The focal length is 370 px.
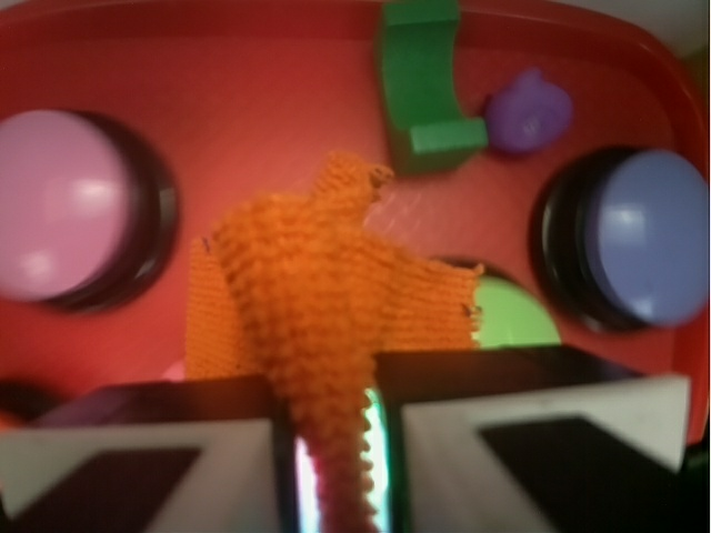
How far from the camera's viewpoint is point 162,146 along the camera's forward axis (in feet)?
0.512

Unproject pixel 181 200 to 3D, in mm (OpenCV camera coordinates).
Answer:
(-67, -31, 156)

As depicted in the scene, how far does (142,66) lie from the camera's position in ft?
0.511

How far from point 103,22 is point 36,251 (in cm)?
10.7

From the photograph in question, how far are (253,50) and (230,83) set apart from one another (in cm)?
1.9

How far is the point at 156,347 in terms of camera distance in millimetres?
158

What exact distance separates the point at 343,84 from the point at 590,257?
12.5cm

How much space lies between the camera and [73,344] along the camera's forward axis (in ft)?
0.511

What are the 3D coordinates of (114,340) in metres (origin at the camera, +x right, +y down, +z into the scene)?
(-0.098, 0.030, 0.157)

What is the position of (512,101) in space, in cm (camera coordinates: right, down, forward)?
(6.7, -6.5, 13.6)

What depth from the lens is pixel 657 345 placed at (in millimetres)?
172

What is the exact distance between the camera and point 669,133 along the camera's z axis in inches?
6.61

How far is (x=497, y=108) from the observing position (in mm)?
141

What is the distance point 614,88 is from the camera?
16.6cm

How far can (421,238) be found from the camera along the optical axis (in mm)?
161

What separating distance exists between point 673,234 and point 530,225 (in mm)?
54

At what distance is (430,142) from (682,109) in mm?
146

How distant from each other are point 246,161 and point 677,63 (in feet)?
0.698

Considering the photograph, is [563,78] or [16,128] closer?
[16,128]

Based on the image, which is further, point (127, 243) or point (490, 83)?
point (490, 83)

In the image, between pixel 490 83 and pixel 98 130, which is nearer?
pixel 98 130
